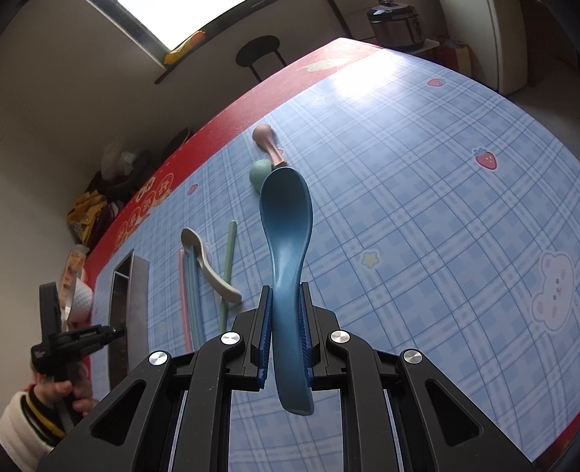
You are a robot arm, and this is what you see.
| nearer to lens (the spot at pixel (456, 95) / the spot at pixel (165, 211)) | the spot at pixel (456, 95) |
| nearer to lens (the spot at pixel (343, 80) / the spot at pixel (374, 212)) | the spot at pixel (374, 212) |
| the spot at pixel (374, 212) / the spot at pixel (320, 120) distance | 7.0 in |
| depth of the spot at pixel (335, 114) | 11.7 in |
| camera range to the spot at pixel (169, 295) | 11.7 in |
